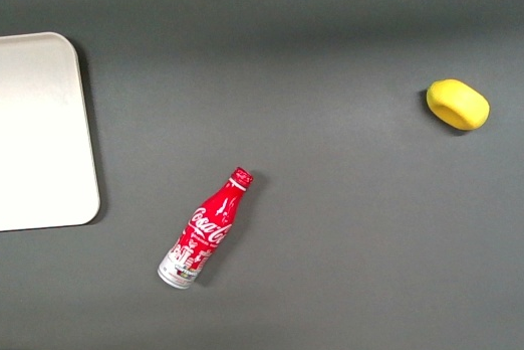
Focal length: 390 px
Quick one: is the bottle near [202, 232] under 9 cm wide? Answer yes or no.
Yes.
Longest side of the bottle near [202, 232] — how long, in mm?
A ruler laid along the bottle near [202, 232] would read about 189 mm.
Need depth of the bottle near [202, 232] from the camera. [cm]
In this image, the depth of the bottle near [202, 232] is roughly 51.7 cm.
